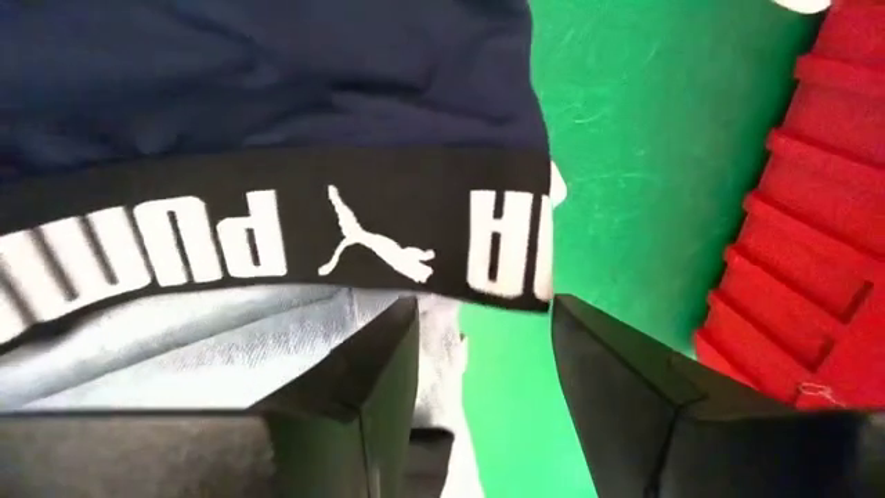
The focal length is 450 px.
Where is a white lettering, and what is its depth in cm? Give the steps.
Position in the image: (259, 222)
Endpoints: (220, 241), (280, 231)
Size in pixels = √((280 - 220)² + (241 - 231)²) = 61 px
True size ≈ 1.8 cm
Depth = focal length · true size / size in pixels = 450 · 1.8 / 61 = 13.3 cm
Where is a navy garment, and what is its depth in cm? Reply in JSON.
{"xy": [140, 78], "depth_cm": 11.6}
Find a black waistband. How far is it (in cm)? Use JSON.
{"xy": [410, 246], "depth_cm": 14.7}
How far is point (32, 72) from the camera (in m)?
0.107
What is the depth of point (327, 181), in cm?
13.8
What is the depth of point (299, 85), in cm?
12.9
